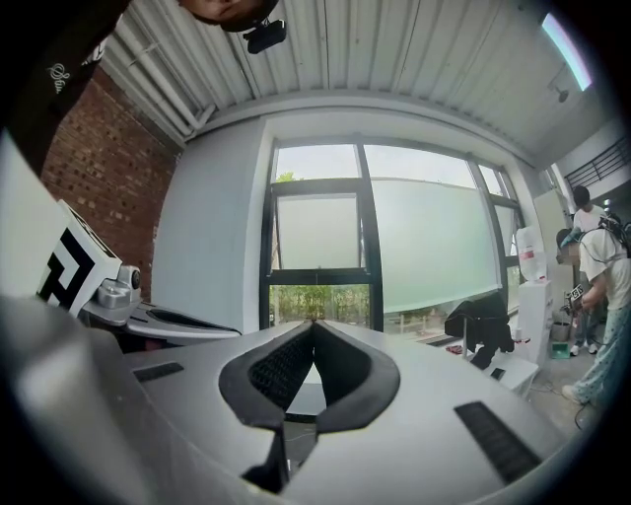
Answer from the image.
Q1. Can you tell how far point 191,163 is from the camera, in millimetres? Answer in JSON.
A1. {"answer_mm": 1110}

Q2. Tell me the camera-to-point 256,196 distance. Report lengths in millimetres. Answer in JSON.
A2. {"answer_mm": 1068}

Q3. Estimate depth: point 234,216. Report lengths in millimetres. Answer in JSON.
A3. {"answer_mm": 948}

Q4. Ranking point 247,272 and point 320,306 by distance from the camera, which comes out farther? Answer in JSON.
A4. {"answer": "point 320,306"}

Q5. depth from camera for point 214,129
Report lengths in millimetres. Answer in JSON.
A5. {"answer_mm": 1180}

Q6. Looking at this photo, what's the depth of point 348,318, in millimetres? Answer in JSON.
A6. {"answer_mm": 1127}

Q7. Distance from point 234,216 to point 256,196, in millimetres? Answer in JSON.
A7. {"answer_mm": 242}

